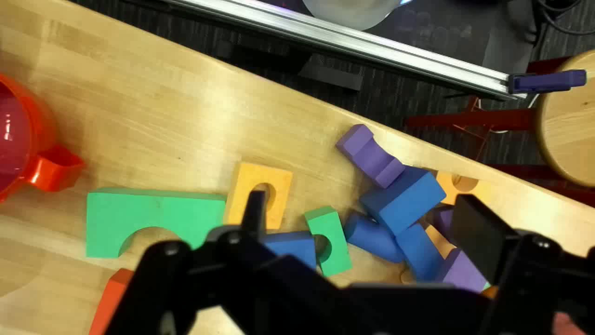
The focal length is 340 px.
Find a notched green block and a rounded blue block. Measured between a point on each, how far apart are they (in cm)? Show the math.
Notched green block: at (337, 242), depth ≈ 42.0 cm
Rounded blue block: at (372, 237), depth ≈ 42.0 cm
Gap in the image plane ≈ 4.3 cm
Depth gap = 42.0 - 42.0 = 0.0 cm
Straight-line distance = sqrt(gap in the image plane^2 + depth gap^2) = sqrt(4.3^2 + 0.0^2) = 4.3 cm
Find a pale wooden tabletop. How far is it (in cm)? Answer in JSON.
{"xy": [162, 111], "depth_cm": 42.2}
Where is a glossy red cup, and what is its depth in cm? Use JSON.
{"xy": [39, 130], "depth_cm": 34.6}
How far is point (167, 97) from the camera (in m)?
0.421
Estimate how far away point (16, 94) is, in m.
0.333
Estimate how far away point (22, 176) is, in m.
0.338
